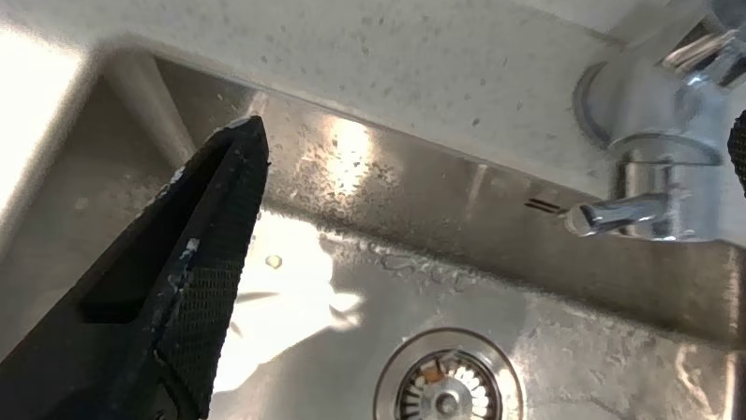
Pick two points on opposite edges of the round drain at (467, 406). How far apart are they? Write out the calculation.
Actual span ≈ 12.3 cm
Edge pixels: (375, 406), (521, 406)
Span in pixels = 521 - 375 = 146 px
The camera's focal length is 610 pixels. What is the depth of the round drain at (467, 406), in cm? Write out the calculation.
Distance from the camera = focal length × actual span / span in pixels = 610 × 12.3 / 146 = 51.4 cm
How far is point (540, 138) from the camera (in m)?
0.346
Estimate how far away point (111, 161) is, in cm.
33.6
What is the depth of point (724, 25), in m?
0.239
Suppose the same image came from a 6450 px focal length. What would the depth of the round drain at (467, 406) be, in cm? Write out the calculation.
Distance from the camera = focal length × actual span / span in pixels = 6450 × 12.3 / 146 = 543.4 cm
